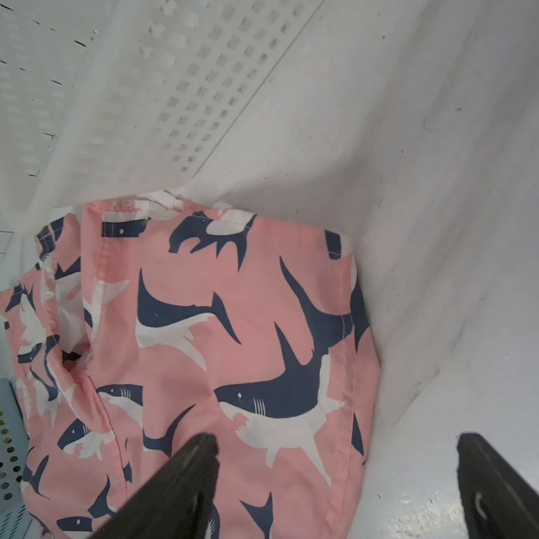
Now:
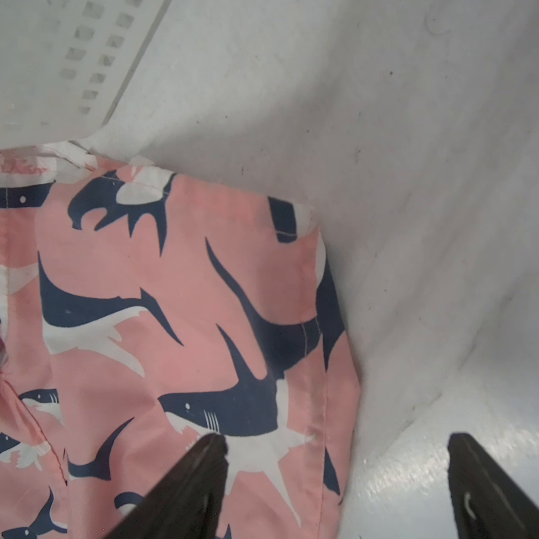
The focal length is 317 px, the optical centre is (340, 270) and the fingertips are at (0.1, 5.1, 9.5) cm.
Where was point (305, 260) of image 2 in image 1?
[346, 272]
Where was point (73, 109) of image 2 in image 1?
[176, 169]
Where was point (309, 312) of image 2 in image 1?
[347, 308]
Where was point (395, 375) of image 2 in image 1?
[405, 358]
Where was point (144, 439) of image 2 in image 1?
[200, 424]
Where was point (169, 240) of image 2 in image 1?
[246, 260]
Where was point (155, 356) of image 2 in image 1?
[216, 354]
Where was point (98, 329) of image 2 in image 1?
[176, 330]
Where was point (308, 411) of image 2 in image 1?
[343, 381]
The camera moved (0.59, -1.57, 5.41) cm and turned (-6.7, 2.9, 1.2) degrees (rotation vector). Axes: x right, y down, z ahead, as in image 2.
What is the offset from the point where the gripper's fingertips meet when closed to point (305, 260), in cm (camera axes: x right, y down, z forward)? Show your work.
Same point in image 1: (346, 272)
Lens distortion: small, but non-square pixels can throw off triangulation
Depth ≈ 12.8 cm
Right of the camera = (x − centre x) × depth / focal length = (305 − 340) × 12.8 / 317 = -1.4 cm
Down from the camera = (y − centre y) × depth / focal length = (260 − 270) × 12.8 / 317 = -0.4 cm
Offset = (right, down, depth) − fingertips = (-1.4, -0.4, 12.8) − (0.1, 5.1, 9.5) = (-1.5, -5.5, 3.3) cm
Between the fingers? no
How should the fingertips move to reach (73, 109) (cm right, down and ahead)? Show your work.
Same point in image 1: (176, 169)
Lens distortion: small
With the camera's turn undone = (176, 169) rotated by (6.7, -2.9, -1.2) degrees = (144, 127)
Shift in x = 144 − 73 = 71 px
Pixels from centre = 144 − 340 = -196 px
Depth = (focal length × move right − pixels from centre × move ahead) / shift = (317 × 0.59 − (-196) × 5.41) / 71 = (187.03 − (-1060.36)) / 71 = 1247.39 / 71 = 17.6 cm
Right of the camera ≈ -14.9 cm
Down from the camera ≈ -8.4 cm
Offset = (right, down, depth) − fingertips = (-14.9, -8.4, 17.6) − (0.1, 5.1, 9.5) = (-15.0, -13.5, 8.1) cm
Between the fingers? no
